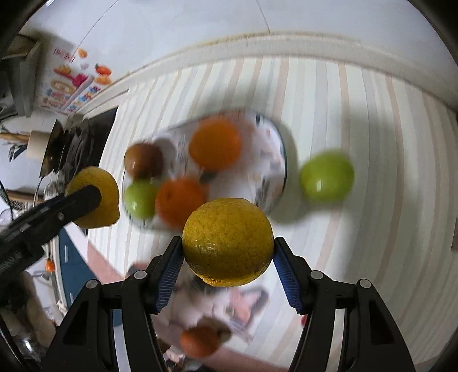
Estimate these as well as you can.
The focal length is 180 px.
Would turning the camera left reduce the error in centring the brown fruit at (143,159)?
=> yes
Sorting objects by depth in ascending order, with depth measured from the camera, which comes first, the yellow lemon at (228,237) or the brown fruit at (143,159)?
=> the yellow lemon
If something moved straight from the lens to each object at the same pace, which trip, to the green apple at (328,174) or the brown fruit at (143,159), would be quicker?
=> the green apple
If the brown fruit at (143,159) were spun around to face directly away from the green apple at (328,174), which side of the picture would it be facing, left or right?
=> left
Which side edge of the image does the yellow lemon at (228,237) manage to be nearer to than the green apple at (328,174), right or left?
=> left
